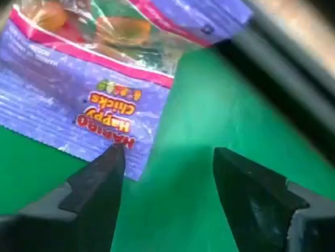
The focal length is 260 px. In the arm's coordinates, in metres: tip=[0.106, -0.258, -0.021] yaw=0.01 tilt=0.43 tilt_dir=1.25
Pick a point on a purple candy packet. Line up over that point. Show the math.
Purple candy packet: at (101, 63)
Where the gripper would land: (172, 158)
Gap right in the picture ≈ -0.029 m
Gap up in the picture ≈ 0.035 m
Picture right, in the arm's axes = (cos(yaw), sin(yaw)) = (cos(0.01), sin(0.01)) = (1.000, 0.010)
Picture up, in the arm's axes = (-sin(yaw), cos(yaw)) = (-0.010, 1.000)
Move = gap right · picture right + gap up · picture up = -0.029 · (1.000, 0.010) + 0.035 · (-0.010, 1.000) = (-0.029, 0.035) m
New position = tip + move = (0.106, -0.258) + (-0.029, 0.035) = (0.077, -0.223) m
Length of the move = √((-0.029)² + 0.035²) = 0.045 m
Lined up to begin with (within 0.02 m)? 0.045 ≥ 0.02, so no
